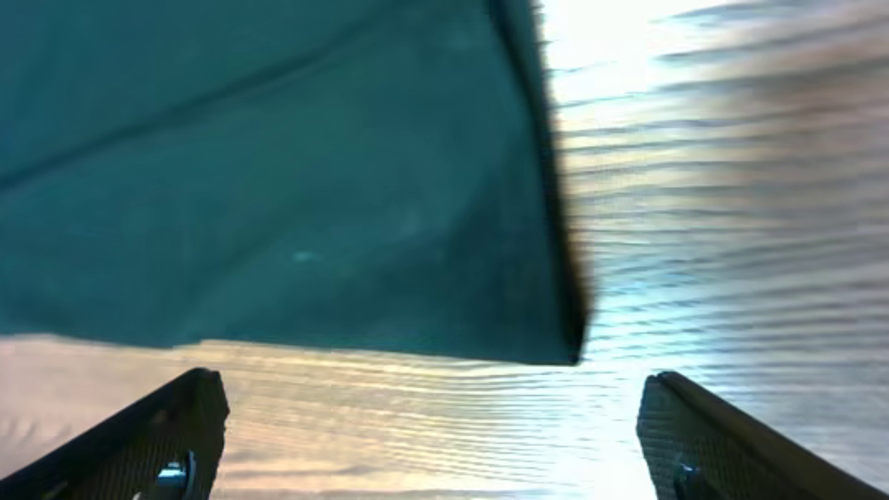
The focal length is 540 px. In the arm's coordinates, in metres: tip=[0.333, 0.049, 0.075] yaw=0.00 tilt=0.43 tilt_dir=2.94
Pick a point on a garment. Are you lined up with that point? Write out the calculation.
Garment: at (229, 140)
Where the gripper would land: (544, 233)
Offset right in the picture ≈ -0.128 m
Offset up in the picture ≈ 0.016 m
Picture right, in the arm's axes = (cos(yaw), sin(yaw)) = (cos(0.00), sin(0.00)) = (1.000, 0.000)
Picture up, in the arm's axes = (-sin(yaw), cos(yaw)) = (0.000, 1.000)
Move = offset right · picture right + offset up · picture up = -0.128 · (1.000, 0.000) + 0.016 · (0.000, 1.000) = (-0.128, 0.016) m
New position = tip + move = (0.333, 0.049) + (-0.128, 0.016) = (0.205, 0.065) m
Length of the move = √((-0.128)² + 0.016²) = 0.129 m
Lined up (within 0.02 m)? 0.129 ≥ 0.02, so no
